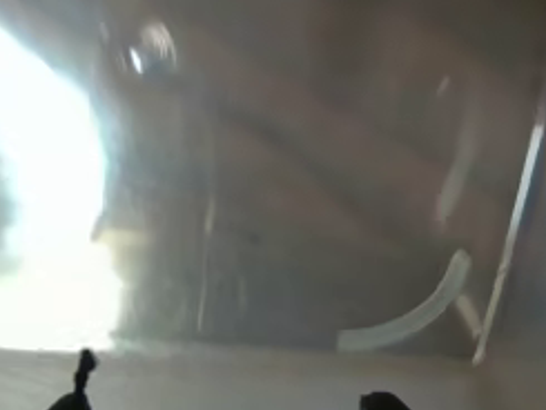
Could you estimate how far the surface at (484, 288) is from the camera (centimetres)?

18.1 centimetres

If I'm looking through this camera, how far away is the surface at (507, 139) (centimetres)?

16.4 centimetres

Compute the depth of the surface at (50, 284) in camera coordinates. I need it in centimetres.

17.8 centimetres

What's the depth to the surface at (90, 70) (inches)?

6.1 inches

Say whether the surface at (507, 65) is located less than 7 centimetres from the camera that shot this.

no

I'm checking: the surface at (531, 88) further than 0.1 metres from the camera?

yes

